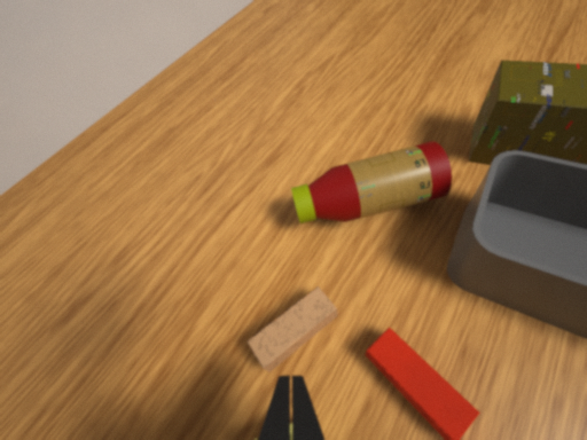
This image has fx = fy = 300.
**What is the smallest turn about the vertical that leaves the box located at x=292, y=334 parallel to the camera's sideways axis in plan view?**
About 36 deg.

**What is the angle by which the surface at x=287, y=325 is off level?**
About 0 deg.

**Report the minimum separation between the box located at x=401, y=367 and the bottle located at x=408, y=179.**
About 8.2 centimeters.

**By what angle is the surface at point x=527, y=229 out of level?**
About 0 deg.

